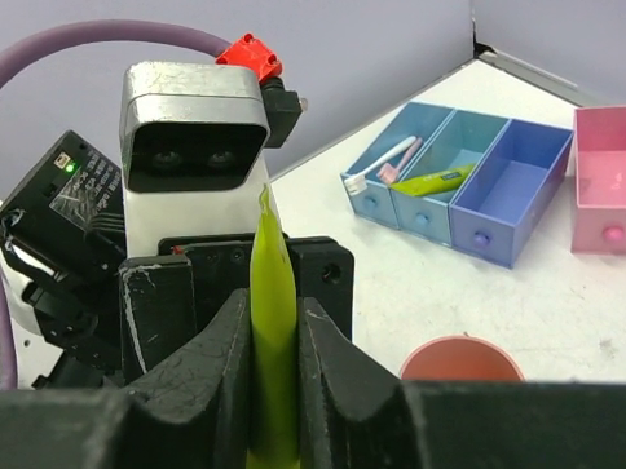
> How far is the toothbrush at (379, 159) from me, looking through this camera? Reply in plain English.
The toothbrush at (379, 159) appears at a camera distance of 67.9 centimetres.
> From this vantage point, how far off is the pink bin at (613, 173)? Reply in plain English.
The pink bin at (613, 173) lies at roughly 63.6 centimetres from the camera.
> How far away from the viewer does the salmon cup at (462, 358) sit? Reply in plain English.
The distance between the lens and the salmon cup at (462, 358) is 39.6 centimetres.
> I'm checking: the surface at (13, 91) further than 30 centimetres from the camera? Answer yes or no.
Yes.
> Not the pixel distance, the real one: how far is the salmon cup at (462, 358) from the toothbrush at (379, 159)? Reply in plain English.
The straight-line distance between the salmon cup at (462, 358) and the toothbrush at (379, 159) is 34.4 centimetres.
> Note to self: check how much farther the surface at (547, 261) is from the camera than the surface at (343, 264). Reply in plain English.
Relative to the camera, the surface at (547, 261) is deeper than the surface at (343, 264) by 40.3 centimetres.
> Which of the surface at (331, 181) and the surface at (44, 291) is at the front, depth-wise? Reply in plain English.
Between the surface at (44, 291) and the surface at (331, 181), the nearer to the camera turns out to be the surface at (44, 291).
